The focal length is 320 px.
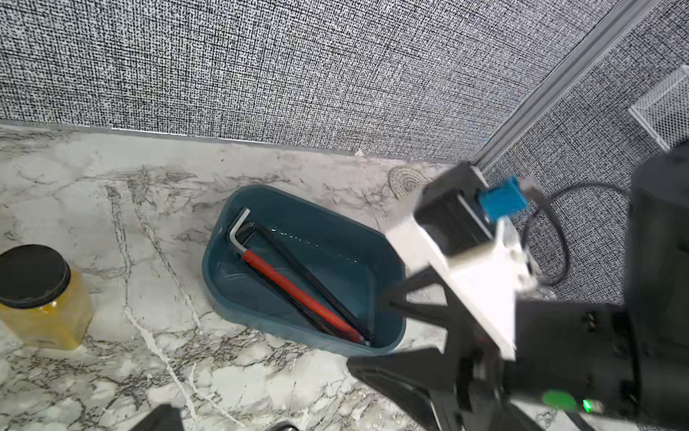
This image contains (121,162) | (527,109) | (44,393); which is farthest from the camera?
(527,109)

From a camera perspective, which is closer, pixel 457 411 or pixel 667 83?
pixel 457 411

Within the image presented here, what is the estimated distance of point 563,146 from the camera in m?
0.718

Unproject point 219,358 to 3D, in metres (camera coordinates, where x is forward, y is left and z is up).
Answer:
(0.329, 0.134, -0.142)

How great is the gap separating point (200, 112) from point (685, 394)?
54.1 centimetres

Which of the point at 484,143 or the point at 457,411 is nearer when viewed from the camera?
the point at 457,411

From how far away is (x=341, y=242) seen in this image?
18.31 inches

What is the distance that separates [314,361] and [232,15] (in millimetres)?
409

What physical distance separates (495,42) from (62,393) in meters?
0.749

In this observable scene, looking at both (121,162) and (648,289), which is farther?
(121,162)

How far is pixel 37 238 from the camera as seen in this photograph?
0.314 meters

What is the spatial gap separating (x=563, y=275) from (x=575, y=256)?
0.142 feet

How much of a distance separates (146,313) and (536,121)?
829 millimetres

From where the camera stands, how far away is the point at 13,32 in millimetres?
339

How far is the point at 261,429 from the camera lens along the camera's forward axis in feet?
1.022

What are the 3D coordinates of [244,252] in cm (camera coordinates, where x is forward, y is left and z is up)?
(38.7, 12.3, -4.3)

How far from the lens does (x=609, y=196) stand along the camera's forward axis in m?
0.648

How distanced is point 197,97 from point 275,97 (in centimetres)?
11.5

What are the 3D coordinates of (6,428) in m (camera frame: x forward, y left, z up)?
(0.233, 0.269, -0.158)

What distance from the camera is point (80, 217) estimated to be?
34.4 cm

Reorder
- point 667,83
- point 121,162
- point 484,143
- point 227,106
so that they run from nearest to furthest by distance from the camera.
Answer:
point 121,162
point 227,106
point 667,83
point 484,143

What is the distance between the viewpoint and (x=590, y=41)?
66.8 centimetres

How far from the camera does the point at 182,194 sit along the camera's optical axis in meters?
0.415
